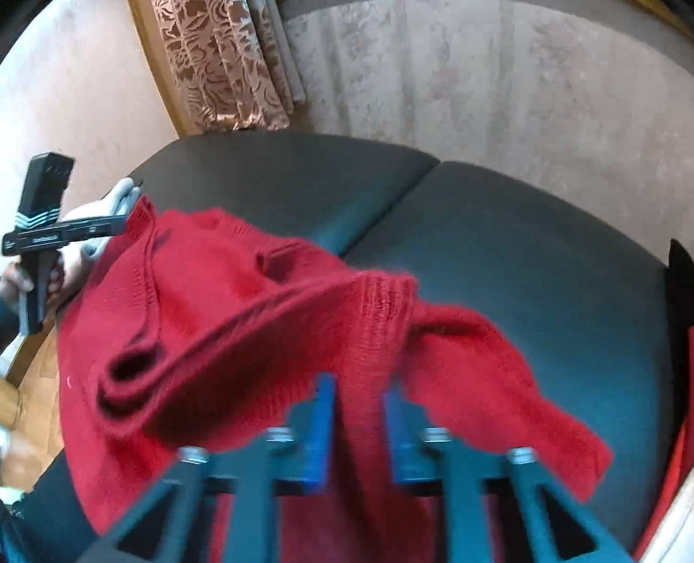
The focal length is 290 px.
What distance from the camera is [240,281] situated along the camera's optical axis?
18.5 cm

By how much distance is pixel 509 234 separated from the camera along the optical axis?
9.10 inches

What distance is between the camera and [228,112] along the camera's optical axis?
0.564 meters

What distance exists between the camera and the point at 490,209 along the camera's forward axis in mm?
256

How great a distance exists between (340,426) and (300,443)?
3.8 centimetres

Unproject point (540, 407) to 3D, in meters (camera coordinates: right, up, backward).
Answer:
(0.103, -0.065, -0.115)

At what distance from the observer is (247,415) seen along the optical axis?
134mm

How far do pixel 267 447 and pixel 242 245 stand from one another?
178 mm

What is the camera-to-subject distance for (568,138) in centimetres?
28.1

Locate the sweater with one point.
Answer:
(217,304)

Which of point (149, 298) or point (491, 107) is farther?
point (491, 107)

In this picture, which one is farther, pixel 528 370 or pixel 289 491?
pixel 528 370

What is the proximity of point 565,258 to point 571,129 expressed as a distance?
24.1cm

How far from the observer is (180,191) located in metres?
0.410

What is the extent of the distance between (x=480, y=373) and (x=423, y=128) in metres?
0.474

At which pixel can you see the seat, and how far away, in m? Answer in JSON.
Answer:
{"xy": [518, 239], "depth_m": 0.226}

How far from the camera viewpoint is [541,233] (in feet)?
0.744

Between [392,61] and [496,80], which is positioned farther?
[392,61]

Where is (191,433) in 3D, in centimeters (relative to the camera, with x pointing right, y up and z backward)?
(-9.1, -8.5, -12.9)
